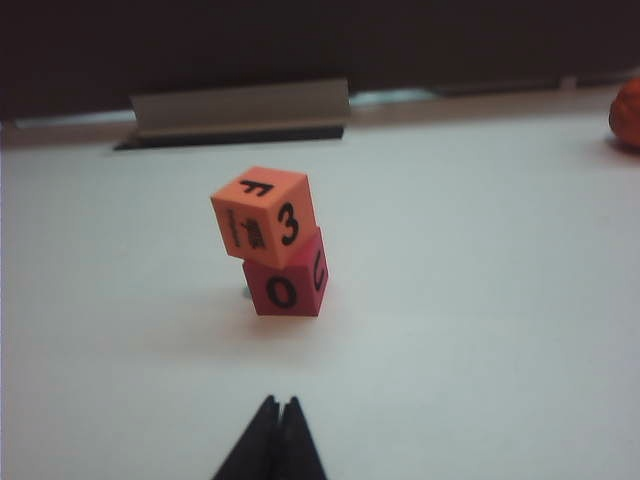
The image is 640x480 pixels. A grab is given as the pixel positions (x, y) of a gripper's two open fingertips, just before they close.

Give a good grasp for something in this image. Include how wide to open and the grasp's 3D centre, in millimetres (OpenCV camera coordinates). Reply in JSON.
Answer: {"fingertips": [[211, 229], [324, 214]], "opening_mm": 85, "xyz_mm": [-43, -12, 337]}

